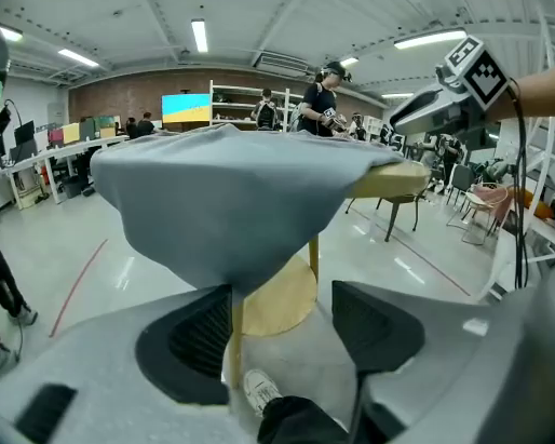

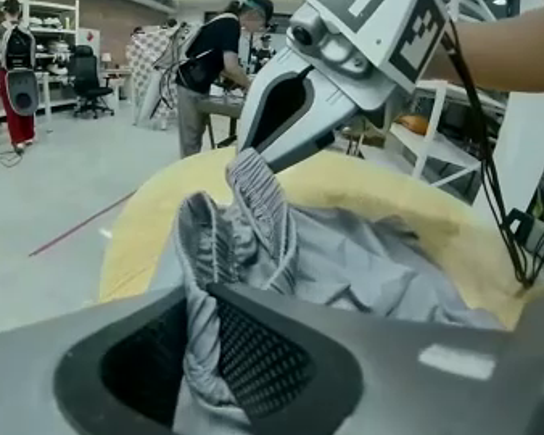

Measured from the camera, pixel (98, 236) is 1.08m away.
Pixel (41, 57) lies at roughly 2.06m from the camera.
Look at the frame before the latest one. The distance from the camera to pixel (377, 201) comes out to 2.08m.
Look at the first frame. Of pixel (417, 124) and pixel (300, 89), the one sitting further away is pixel (300, 89).
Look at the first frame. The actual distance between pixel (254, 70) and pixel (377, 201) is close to 4.63m.
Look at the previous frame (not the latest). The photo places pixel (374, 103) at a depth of 4.77m.
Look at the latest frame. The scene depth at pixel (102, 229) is 1.13m.
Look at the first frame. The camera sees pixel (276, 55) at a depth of 2.78m.
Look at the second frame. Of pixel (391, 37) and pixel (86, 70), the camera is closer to pixel (391, 37).
